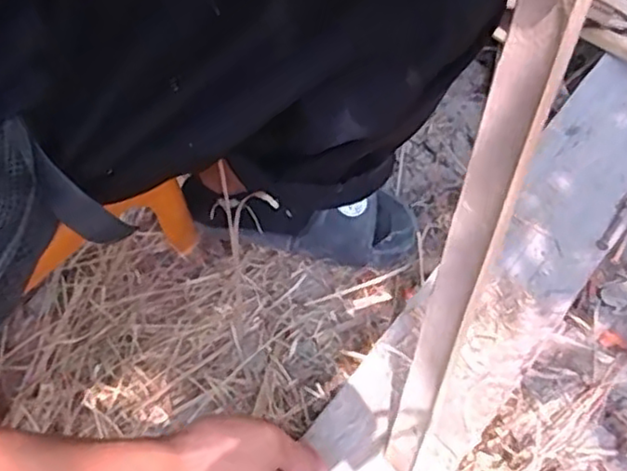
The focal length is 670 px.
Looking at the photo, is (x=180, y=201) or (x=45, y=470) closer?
(x=45, y=470)

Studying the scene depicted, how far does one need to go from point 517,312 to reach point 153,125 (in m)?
0.350

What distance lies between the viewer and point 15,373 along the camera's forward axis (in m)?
0.652

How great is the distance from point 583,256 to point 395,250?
20.3cm

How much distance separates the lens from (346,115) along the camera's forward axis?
1.180ft

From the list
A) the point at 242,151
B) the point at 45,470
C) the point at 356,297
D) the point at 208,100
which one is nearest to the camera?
the point at 45,470

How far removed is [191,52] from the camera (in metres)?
0.360

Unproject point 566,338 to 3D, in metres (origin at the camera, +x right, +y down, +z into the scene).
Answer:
(0.254, 0.102, 0.696)

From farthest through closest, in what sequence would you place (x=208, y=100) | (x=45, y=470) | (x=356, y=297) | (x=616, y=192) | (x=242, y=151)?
(x=356, y=297)
(x=616, y=192)
(x=242, y=151)
(x=208, y=100)
(x=45, y=470)

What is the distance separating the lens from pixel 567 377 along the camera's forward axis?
681mm

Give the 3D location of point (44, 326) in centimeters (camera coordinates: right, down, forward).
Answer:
(-26.2, 8.6, 66.3)

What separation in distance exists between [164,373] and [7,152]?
34.0 cm

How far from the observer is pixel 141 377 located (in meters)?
0.639

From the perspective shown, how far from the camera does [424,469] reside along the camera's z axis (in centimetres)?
52.2

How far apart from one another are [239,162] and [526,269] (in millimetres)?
264

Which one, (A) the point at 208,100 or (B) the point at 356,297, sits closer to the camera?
(A) the point at 208,100

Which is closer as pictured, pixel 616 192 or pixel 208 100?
pixel 208 100

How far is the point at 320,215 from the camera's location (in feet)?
2.309

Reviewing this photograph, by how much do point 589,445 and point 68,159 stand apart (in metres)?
0.542

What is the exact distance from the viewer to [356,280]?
71.7 centimetres

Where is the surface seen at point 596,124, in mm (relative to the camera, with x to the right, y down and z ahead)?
(279, -110, 657)

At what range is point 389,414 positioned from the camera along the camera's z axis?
21.31 inches

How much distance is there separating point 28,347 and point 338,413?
1.040 feet
